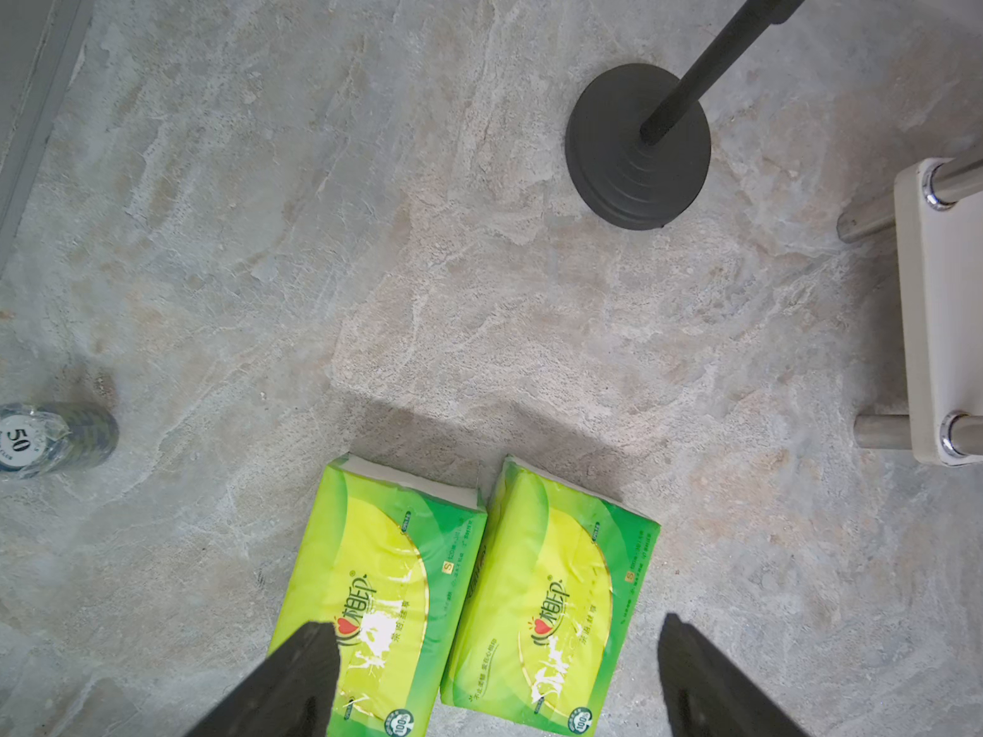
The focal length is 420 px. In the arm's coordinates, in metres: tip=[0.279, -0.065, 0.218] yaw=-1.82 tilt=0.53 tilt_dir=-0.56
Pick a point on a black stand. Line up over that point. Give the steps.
Black stand: pixel (637, 156)
Going straight down, the gripper lands at: (455, 504)
Offset right in the image ≈ 0.134 m
Offset up in the image ≈ 0.222 m
Image right, in the arm's axes = (cos(yaw), sin(yaw)) = (cos(-1.82), sin(-1.82)) = (-0.247, -0.969)
Image up, in the arm's axes = (-sin(yaw), cos(yaw)) = (0.969, -0.247)
Move = offset right × image right + offset up × image up = 0.134 × (-0.247, -0.969) + 0.222 × (0.969, -0.247) = (0.182, -0.185) m
Target = tip + move = (0.279, -0.065) + (0.182, -0.185) = (0.461, -0.250) m
Distance to move = √(0.182² + (-0.185)²) = 0.260 m
Lined up to begin with (within 0.02 m)? 0.260 ≥ 0.02, so no
